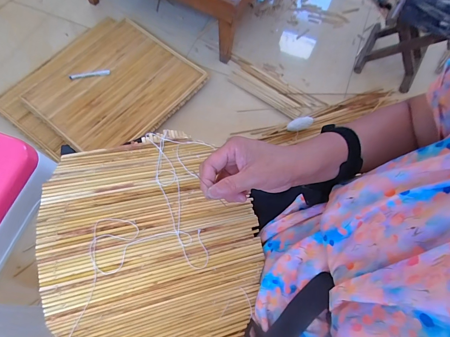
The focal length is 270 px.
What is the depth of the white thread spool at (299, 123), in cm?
87.2
